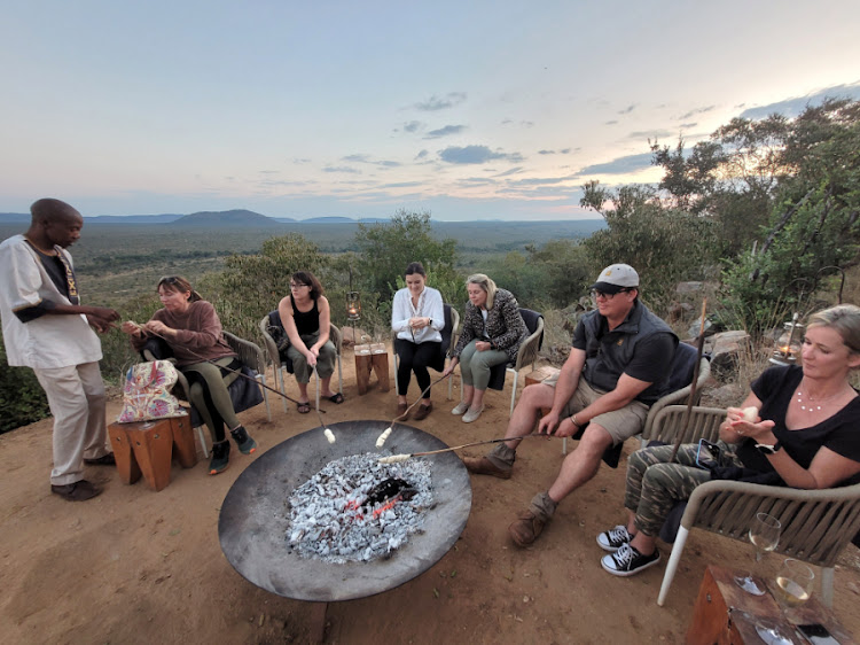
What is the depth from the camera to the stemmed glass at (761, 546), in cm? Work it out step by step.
Opposite edges: (769, 514), (747, 593)
Physical size across the line of sight ≈ 30.8 cm
Apparent size = √((769 − 747)² + (593 − 514)²) = 82 px
Focal length ≈ 370 px
Distance from the camera = focal length × physical size ÷ apparent size = 370 × 30.8 ÷ 82 = 139.0 cm
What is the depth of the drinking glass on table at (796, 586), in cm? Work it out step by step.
Opposite edges: (793, 559), (793, 607)
Physical size across the line of sight ≈ 17.3 cm
Apparent size = 607 − 559 = 48 px
Distance from the camera = focal length × physical size ÷ apparent size = 370 × 17.3 ÷ 48 = 133.4 cm
